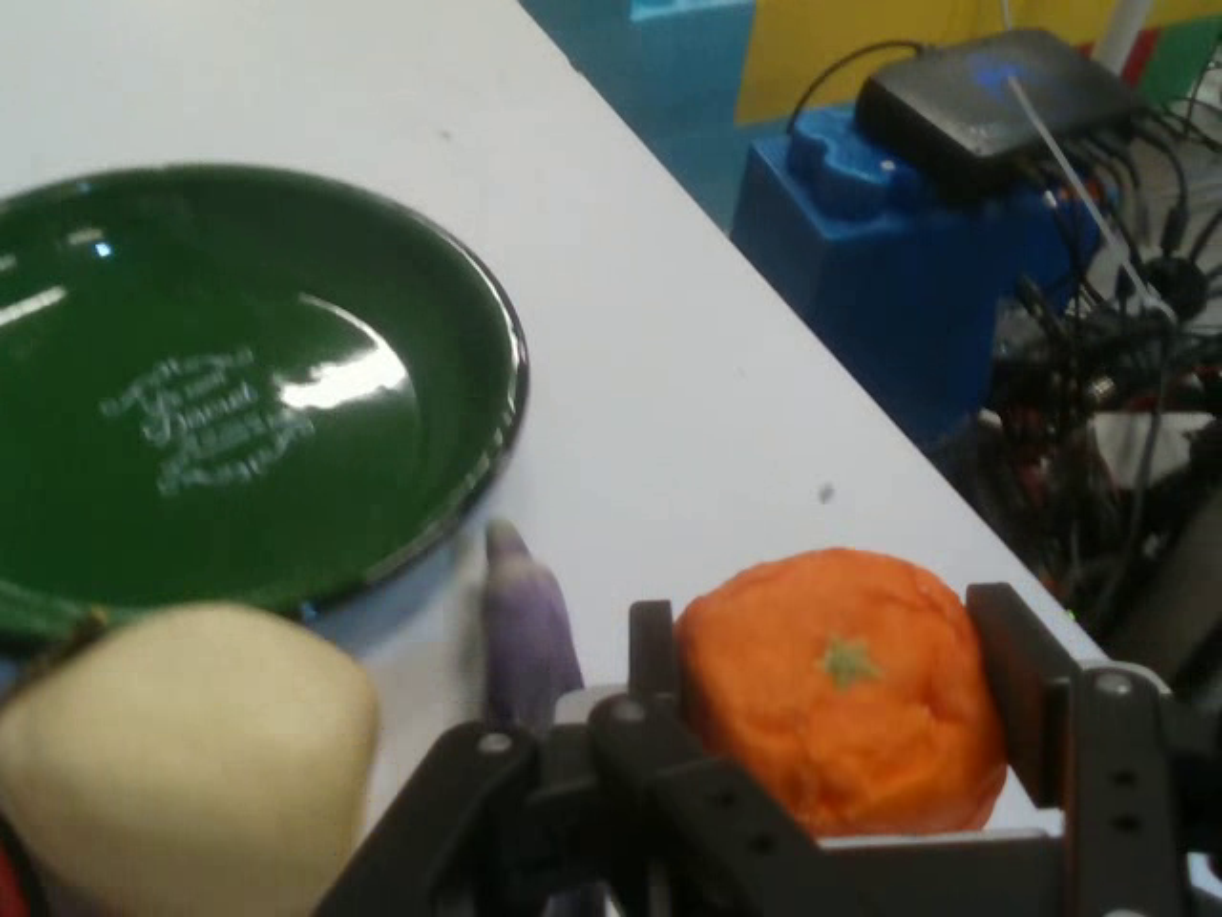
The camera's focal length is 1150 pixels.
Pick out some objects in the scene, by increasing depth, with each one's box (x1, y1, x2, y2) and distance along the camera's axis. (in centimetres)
beige potato: [0, 604, 378, 917]; 25.1 cm
purple eggplant: [483, 520, 582, 734]; 30.9 cm
green plate: [0, 166, 527, 648]; 40.8 cm
black router: [855, 29, 1146, 199]; 94.7 cm
blue plastic block: [731, 105, 1069, 445]; 102.3 cm

